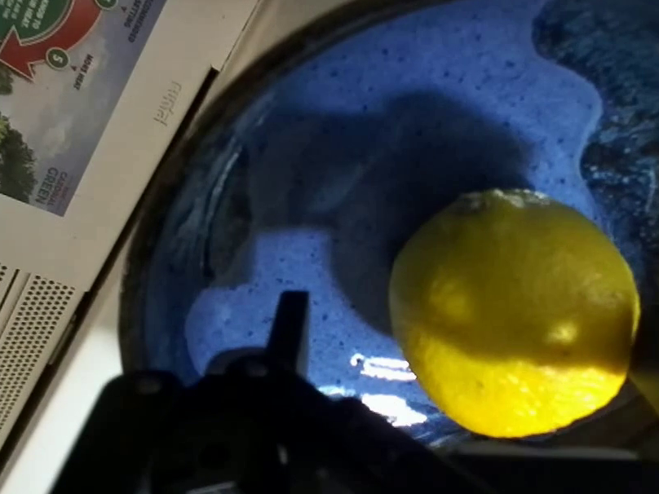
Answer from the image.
The yellow fruit located at 515,312 appears at a camera distance of 5.7 inches.
Between pixel 34,473 and the blue bowl located at 369,75, the lens is nearest to the blue bowl located at 369,75.
Of pixel 382,276 and pixel 618,379, the one nearer the lens is pixel 618,379.
Of pixel 563,257 and pixel 121,2, the more remote from the camera is pixel 121,2.
